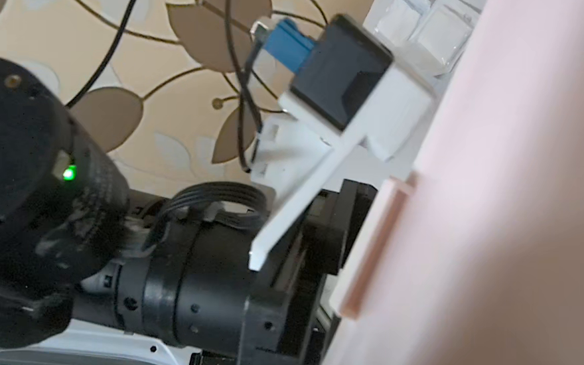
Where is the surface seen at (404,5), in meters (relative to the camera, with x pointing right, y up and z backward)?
(0.159, 0.227, -0.601)

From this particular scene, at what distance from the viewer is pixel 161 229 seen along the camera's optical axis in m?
0.199

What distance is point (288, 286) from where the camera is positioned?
163mm

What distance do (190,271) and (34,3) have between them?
0.570m

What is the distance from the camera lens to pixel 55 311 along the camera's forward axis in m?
0.189

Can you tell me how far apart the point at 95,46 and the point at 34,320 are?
0.553 m

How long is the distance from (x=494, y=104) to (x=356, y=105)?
0.224ft

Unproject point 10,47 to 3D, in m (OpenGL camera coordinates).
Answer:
(-0.350, 0.160, -0.628)

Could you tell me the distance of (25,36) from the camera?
2.065ft

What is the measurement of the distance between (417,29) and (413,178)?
0.507 metres

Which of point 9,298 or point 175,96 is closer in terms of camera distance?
point 9,298

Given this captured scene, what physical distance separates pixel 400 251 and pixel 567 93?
1.90 inches

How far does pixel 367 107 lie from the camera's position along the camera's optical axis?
0.507 feet

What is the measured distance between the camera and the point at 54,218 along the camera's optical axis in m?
0.161

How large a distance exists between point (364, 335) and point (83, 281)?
0.401 feet

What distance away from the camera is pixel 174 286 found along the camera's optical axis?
0.188 m

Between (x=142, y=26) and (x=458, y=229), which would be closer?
(x=458, y=229)

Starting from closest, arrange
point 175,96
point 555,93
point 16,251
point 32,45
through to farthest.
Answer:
1. point 555,93
2. point 16,251
3. point 32,45
4. point 175,96

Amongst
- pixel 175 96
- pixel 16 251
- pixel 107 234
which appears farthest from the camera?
pixel 175 96

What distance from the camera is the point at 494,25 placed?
0.310 feet

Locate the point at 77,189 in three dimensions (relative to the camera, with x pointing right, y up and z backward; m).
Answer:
(-0.071, -0.002, -0.165)

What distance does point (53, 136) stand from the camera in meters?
0.156

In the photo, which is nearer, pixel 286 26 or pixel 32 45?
pixel 286 26
